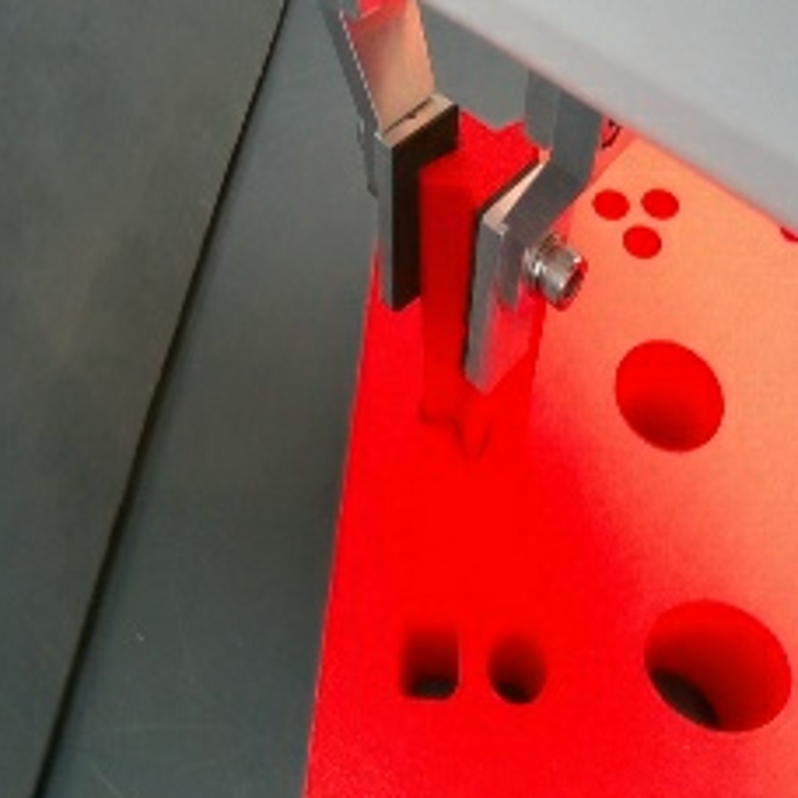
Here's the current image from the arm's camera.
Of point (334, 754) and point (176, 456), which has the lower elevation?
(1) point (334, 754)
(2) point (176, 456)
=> (2)
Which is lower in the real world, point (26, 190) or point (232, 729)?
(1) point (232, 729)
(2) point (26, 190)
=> (1)
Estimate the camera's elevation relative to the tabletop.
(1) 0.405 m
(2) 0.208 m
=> (2)
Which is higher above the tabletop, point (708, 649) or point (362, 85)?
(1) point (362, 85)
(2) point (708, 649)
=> (1)
